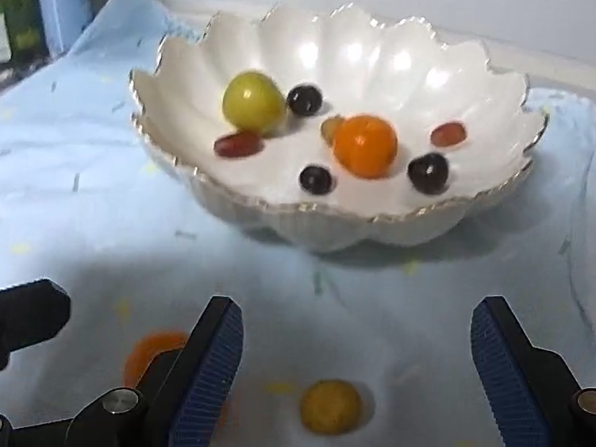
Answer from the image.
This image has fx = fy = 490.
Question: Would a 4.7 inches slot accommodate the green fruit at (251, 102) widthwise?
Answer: yes

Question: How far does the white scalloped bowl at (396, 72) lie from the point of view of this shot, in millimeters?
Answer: Maybe 421 millimeters.

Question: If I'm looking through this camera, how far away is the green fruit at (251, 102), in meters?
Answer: It's roughly 0.334 meters from the lens.

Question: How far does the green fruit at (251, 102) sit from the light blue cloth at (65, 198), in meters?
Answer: Around 0.148 meters, point to point.

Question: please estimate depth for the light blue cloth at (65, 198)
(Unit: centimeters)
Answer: Looks like 29.1 centimeters.

